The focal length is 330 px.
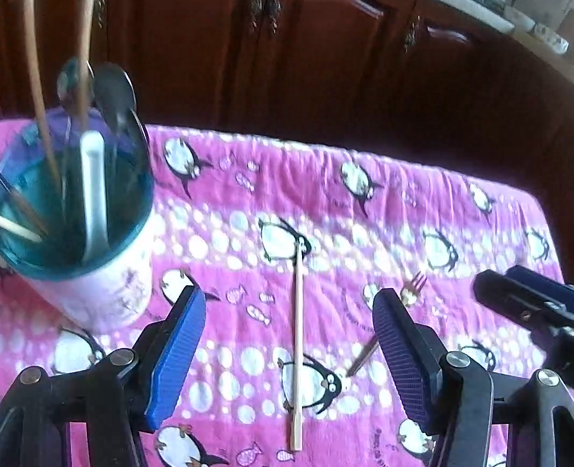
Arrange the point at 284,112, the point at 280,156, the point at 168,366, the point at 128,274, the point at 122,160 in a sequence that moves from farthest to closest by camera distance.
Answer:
the point at 284,112 → the point at 280,156 → the point at 122,160 → the point at 128,274 → the point at 168,366

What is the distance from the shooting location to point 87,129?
0.191m

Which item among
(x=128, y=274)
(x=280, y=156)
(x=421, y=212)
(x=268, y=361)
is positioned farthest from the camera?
(x=421, y=212)

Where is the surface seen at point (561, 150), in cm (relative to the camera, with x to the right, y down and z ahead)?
(75.6, -21.5, 65.4)

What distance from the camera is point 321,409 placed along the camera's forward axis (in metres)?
0.239

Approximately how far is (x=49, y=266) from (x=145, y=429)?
0.196 m

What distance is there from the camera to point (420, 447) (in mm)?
224

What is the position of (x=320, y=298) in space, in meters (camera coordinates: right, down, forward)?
(0.031, 0.061, 0.306)

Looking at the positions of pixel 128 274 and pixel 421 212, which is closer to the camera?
pixel 128 274

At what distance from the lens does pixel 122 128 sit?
0.635 feet

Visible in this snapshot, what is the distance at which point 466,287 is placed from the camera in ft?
1.155

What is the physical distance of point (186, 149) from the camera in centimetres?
32.3

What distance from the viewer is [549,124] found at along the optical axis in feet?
2.245

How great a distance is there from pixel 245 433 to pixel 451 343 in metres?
0.217

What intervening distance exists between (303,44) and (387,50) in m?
0.248

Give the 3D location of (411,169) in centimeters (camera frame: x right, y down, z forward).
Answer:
(15.3, -7.7, 37.9)

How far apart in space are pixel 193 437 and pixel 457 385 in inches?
8.15

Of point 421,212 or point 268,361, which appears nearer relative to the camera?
point 268,361

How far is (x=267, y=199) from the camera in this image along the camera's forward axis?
1.127 ft

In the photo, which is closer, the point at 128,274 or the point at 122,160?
the point at 128,274

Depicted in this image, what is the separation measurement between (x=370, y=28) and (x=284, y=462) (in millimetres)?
931

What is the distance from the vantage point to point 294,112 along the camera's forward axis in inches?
36.98

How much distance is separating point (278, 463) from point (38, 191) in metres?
0.267
